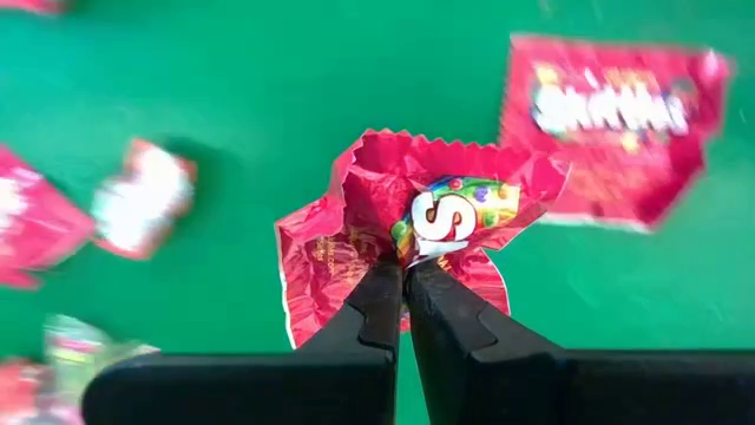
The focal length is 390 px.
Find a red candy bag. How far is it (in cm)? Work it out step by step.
Position in the image: (617, 105)
Edges: (501, 124), (702, 142)
Span in the image = sqrt((702 - 501)^2 + (142 - 124)^2) = 202 px
Physical span: about 7.8 cm
Depth = focal length * physical span / span in the image = 390 * 7.8 / 202 = 15.1 cm
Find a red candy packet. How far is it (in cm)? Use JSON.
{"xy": [45, 228], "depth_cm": 20.1}
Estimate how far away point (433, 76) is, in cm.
16.2
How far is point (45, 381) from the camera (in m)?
0.233
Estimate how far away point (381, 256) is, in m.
0.103
